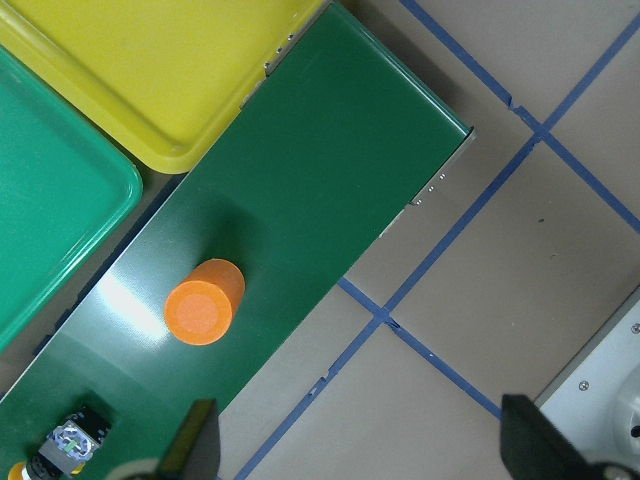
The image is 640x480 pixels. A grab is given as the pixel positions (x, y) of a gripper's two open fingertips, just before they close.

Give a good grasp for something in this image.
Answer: [[167, 273], [244, 326]]

